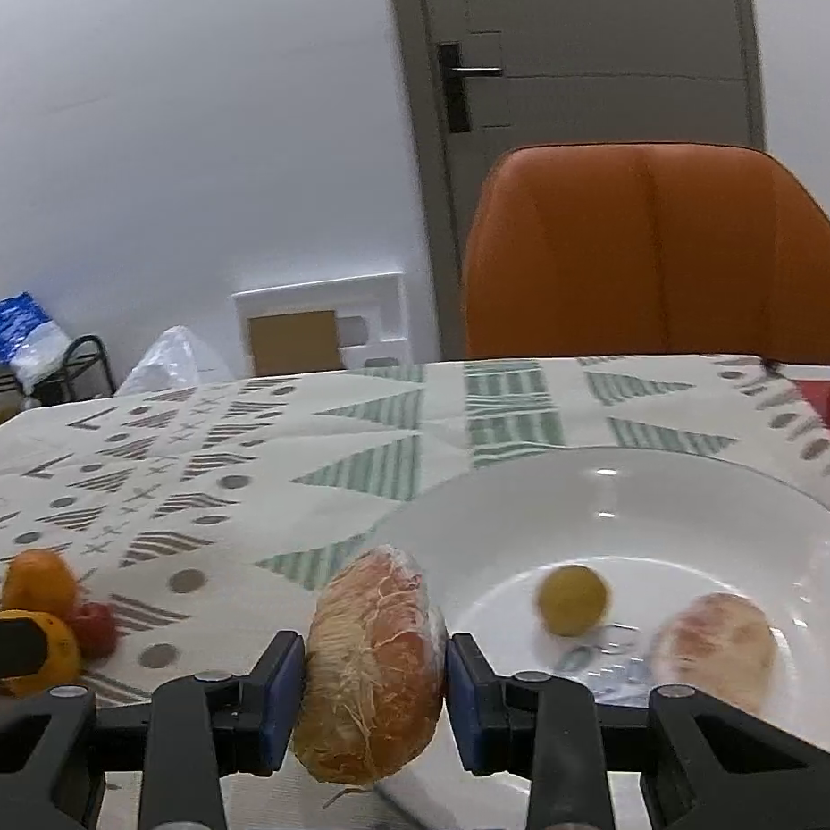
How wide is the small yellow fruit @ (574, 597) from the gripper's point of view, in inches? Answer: 1.1 inches
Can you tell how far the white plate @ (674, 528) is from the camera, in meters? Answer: 0.267 meters
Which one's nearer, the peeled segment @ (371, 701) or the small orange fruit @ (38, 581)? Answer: the peeled segment
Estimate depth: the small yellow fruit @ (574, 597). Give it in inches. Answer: 9.3 inches
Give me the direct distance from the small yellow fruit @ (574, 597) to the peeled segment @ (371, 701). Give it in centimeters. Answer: 13.6 centimeters
